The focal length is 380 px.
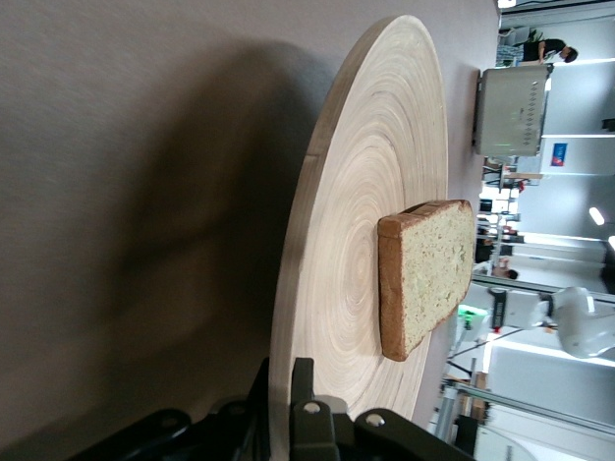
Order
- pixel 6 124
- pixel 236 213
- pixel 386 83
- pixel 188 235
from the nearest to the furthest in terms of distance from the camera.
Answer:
pixel 6 124
pixel 188 235
pixel 236 213
pixel 386 83

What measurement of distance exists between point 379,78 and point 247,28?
0.073 m

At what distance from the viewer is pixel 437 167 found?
12.96 inches

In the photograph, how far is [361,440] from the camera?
106 mm

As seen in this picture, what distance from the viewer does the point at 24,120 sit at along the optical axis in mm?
101

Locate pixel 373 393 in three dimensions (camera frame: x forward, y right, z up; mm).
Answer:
(288, 51, -125)

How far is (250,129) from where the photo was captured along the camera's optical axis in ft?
0.613

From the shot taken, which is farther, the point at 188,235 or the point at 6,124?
the point at 188,235

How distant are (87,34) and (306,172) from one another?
77mm

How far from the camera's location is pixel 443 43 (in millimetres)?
588

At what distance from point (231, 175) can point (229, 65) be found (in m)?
0.048

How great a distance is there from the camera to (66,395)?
0.118 meters

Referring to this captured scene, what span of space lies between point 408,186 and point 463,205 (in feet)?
0.223

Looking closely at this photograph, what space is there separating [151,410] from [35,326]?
0.062m

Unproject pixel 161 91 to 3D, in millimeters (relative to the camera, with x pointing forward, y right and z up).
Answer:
(138, -53, 50)

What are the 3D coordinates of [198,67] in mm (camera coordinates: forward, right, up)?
(153, -44, 65)

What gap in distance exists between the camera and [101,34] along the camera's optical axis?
0.117 metres

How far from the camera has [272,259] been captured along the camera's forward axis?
8.56 inches

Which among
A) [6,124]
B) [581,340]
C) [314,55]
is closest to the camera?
[6,124]

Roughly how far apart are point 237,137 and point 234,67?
31 millimetres

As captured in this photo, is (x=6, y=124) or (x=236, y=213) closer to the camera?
(x=6, y=124)

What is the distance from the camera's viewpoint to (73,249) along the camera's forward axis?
0.116 m

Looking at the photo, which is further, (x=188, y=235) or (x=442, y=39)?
(x=442, y=39)
